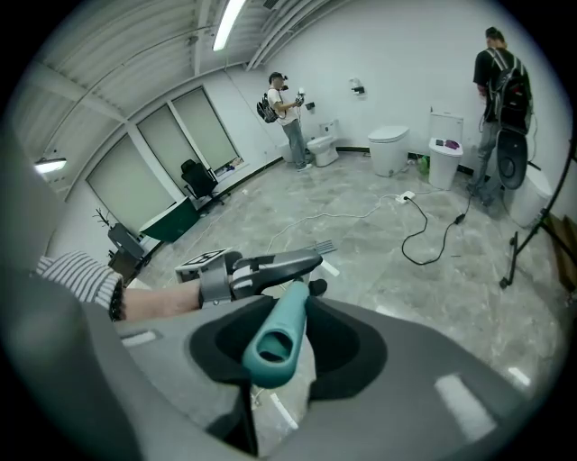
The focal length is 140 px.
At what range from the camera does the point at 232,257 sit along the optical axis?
0.616 feet

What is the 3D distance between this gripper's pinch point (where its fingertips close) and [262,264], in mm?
68

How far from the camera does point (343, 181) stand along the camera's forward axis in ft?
5.266

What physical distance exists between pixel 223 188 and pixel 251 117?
1872mm

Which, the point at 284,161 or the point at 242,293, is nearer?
the point at 242,293

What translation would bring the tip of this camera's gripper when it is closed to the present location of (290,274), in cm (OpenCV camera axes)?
(0.8, 0.3, 5.9)

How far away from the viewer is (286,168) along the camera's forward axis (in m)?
2.730

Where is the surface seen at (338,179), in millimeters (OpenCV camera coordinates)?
(646, -662, 1681)

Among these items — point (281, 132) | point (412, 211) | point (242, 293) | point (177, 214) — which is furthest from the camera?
point (281, 132)

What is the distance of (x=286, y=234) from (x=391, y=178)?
1381 mm

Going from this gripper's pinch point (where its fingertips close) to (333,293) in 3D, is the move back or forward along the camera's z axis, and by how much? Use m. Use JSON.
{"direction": "forward", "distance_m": 0.648}

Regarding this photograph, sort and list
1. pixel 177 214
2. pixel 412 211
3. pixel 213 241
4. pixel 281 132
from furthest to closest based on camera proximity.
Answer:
pixel 281 132, pixel 177 214, pixel 213 241, pixel 412 211

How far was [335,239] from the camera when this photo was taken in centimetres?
103.7

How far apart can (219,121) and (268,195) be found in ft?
7.943

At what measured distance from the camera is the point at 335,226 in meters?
1.127

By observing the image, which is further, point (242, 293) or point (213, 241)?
point (213, 241)

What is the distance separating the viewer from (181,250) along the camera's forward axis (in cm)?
192.0

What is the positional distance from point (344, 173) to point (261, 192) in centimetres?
135.9

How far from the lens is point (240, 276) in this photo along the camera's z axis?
15.7 cm

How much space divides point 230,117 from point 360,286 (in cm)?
387.3

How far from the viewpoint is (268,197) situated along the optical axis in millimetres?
2014

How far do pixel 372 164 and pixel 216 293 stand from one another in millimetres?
1936

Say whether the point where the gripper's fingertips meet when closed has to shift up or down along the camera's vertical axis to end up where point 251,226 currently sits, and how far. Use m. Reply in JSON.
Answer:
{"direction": "up", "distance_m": 0.091}

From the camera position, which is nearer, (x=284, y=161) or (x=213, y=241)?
(x=213, y=241)

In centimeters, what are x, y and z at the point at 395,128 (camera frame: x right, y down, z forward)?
(127.2, -122.3, 116.0)

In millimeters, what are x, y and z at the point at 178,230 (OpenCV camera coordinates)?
(-2247, 27, 2325)

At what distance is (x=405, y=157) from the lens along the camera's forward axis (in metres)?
1.299
